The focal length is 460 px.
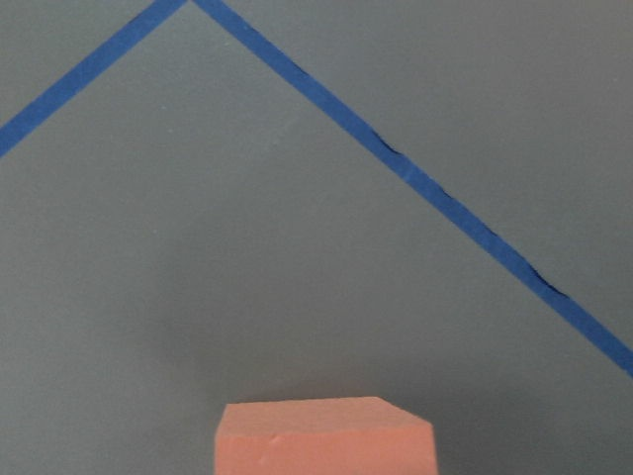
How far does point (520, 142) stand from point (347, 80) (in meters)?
0.090

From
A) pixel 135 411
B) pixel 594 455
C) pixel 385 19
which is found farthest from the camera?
pixel 385 19

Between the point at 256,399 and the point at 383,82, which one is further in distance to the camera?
the point at 383,82

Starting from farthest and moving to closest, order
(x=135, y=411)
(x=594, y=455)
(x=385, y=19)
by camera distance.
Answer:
(x=385, y=19), (x=594, y=455), (x=135, y=411)

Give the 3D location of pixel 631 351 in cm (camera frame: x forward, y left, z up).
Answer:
(21.0, -14.5, -5.2)

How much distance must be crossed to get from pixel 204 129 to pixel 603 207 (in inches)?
7.62

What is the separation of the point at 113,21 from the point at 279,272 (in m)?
0.138

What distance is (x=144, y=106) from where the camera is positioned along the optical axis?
202mm

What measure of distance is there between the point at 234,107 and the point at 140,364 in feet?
0.384

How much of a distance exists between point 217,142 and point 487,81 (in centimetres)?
13.6

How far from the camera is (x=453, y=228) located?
211 mm

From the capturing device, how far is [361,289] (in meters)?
0.199

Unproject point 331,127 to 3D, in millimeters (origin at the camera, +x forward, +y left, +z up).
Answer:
(213, -7, 52)

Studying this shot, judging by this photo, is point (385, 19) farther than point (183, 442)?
Yes

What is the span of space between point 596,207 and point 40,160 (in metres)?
0.254

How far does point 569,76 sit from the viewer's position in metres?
0.236

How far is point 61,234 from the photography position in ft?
0.613

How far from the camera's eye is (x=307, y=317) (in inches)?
7.62

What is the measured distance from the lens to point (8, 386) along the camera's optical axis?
0.173 metres

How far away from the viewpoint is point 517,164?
0.221 metres

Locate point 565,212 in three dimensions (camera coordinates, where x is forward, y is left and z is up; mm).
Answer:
(220, -119, 13)

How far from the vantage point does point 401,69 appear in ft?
0.733
